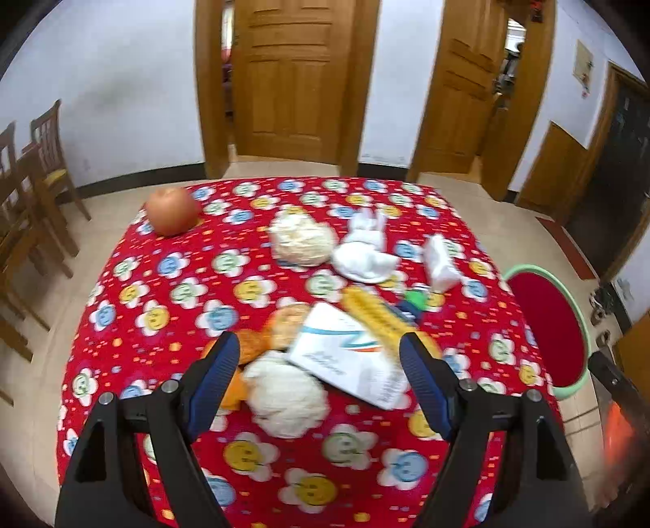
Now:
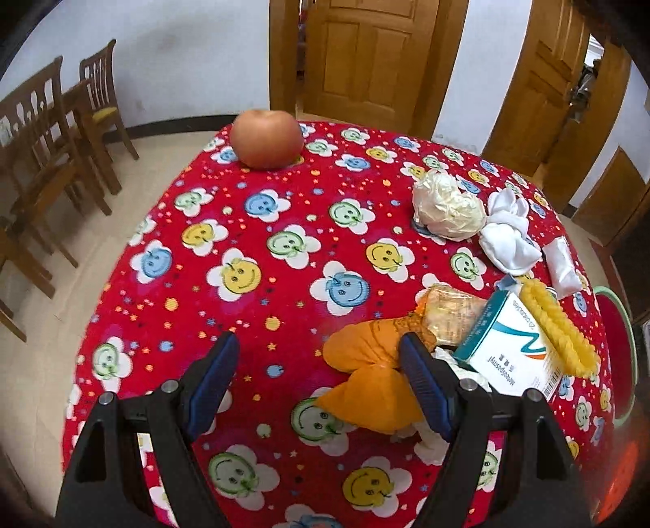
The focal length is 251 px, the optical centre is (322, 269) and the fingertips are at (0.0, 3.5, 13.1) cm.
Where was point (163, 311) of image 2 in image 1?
[112, 347]
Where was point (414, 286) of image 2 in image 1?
[271, 308]
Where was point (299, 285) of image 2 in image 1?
[190, 319]
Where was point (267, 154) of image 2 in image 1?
[170, 225]
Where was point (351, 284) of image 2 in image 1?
[224, 314]
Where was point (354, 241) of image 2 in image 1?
[229, 282]
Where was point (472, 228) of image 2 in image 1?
[321, 253]
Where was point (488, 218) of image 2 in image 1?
[343, 240]
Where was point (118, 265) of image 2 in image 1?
[81, 320]
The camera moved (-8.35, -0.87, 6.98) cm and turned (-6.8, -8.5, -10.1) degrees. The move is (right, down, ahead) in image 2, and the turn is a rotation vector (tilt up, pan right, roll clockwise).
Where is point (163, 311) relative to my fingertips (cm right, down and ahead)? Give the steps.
Match in image 1: (112, 347)
Lens distortion: too large to triangulate
Depth: about 14.5 cm
Right of the camera: about -10.9 cm
Down from the camera: about 2.9 cm
From the fingertips = (right, down, depth) - fingertips = (-10.9, 2.9, 14.5) - (0.0, 3.5, 13.1) = (-10.9, -0.6, 1.4) cm
Between the fingers? no
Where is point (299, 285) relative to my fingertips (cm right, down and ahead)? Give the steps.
Match in image 1: (190, 319)
Lens distortion: too large to triangulate
Depth: about 16.6 cm
Right of the camera = (x - centre x) * depth / focal length = (299 - 322) * 16.6 / 251 = -1.5 cm
Down from the camera = (y - centre y) * depth / focal length = (285 - 269) * 16.6 / 251 = 1.1 cm
From the fingertips = (right, down, depth) - fingertips = (-1.5, 1.1, 16.6) - (0.0, 3.5, 13.1) = (-1.5, -2.4, 3.5) cm
Between the fingers? no
